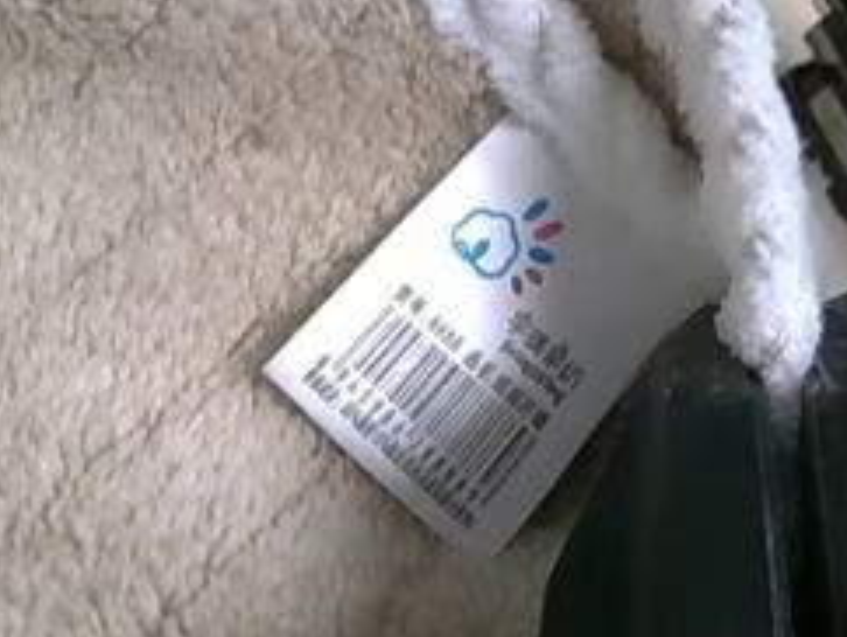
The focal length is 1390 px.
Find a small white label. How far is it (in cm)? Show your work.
Position in the image: (463, 365)
Edges: (372, 471), (602, 203)
Span in pixels = √((602 − 372)² + (471 − 203)²) = 353 px
True span ≈ 4.1 cm
Distance from the camera = focal length × true span / span in pixels = 1390 × 4.1 / 353 = 16.1 cm
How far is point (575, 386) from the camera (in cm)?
16.1
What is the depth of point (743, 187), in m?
0.145
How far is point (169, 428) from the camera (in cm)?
15.2
